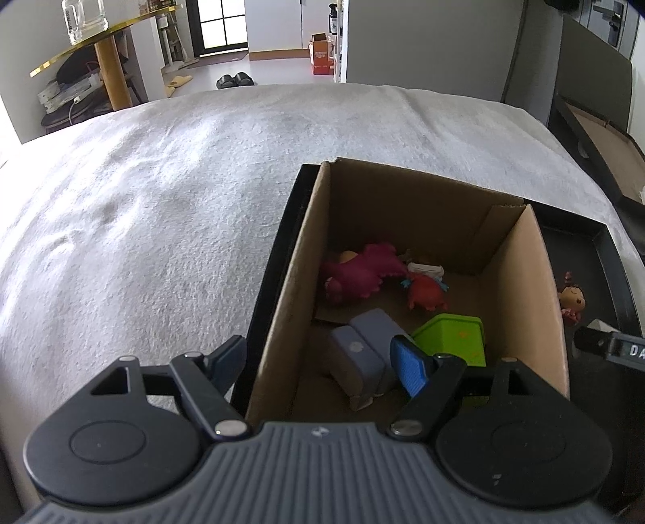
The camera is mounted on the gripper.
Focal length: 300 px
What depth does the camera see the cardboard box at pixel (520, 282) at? Somewhere near 7.0 inches.
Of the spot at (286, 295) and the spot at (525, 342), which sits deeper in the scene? The spot at (525, 342) is more distant.
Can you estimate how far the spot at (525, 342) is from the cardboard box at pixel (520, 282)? They're about 1.7 inches apart.
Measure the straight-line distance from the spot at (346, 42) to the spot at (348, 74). I'd say 7.2 inches.
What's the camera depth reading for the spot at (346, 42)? 47.6 inches or so.
